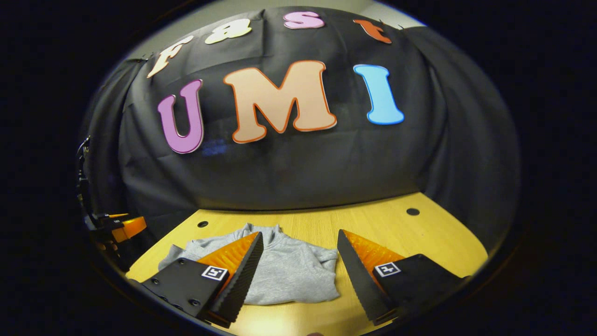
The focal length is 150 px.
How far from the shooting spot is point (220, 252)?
9.1 centimetres

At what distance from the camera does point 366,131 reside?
1.570 feet

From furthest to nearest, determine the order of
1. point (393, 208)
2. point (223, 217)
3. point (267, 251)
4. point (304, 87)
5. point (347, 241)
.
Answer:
point (223, 217) → point (393, 208) → point (304, 87) → point (267, 251) → point (347, 241)

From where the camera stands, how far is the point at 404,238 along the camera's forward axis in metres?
0.330

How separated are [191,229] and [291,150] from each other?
0.591 meters

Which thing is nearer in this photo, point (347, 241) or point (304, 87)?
point (347, 241)

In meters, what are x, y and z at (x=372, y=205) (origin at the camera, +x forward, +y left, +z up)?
(0.567, -0.313, -0.159)

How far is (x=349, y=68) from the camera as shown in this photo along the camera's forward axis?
42.5cm

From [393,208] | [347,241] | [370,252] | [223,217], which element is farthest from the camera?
[223,217]

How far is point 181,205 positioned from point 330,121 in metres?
0.845

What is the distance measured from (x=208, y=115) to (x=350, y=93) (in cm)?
53.9

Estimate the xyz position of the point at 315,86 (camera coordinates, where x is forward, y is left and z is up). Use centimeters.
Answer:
(44.1, -5.8, 33.9)

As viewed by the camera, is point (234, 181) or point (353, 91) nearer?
point (353, 91)

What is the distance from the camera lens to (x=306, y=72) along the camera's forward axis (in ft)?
1.403

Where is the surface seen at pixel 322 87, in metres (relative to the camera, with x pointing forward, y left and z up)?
(0.442, -0.081, 0.336)

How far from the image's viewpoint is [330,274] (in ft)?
0.818

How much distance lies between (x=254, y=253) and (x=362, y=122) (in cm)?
52.9

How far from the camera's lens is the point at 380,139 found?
48.2 cm

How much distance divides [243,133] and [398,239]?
64.5 centimetres

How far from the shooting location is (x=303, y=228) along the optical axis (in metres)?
0.492

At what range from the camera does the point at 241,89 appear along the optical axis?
1.429 ft

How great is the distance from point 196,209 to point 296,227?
0.562 m

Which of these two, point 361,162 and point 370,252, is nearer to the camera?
point 370,252
